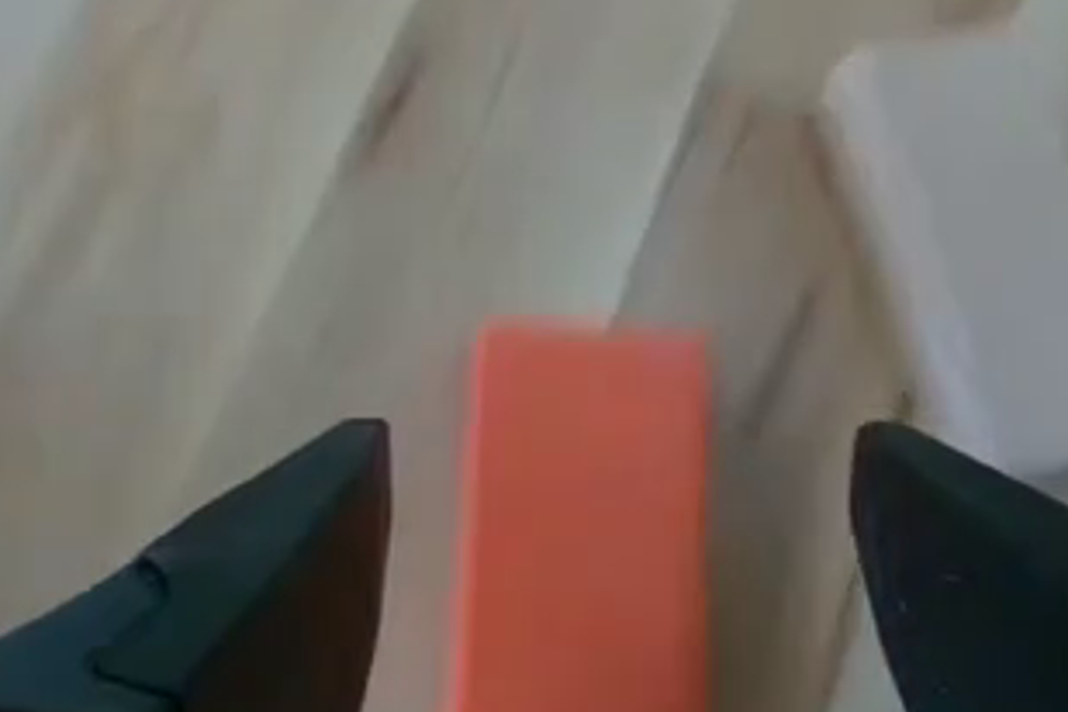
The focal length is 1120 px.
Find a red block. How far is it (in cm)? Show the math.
Location: (585, 585)
Edges: (453, 587), (705, 607)
Apparent size = sqrt((705 - 453)**2 + (607 - 587)**2) = 253 px
Physical size ~ 3.0 cm
Depth = focal length * physical size / apparent size = 1120 * 3.0 / 253 = 13.3 cm
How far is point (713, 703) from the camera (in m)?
0.14
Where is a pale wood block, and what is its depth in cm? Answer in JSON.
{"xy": [1000, 254], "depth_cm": 15.6}
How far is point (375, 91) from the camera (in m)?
0.16
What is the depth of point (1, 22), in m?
0.16
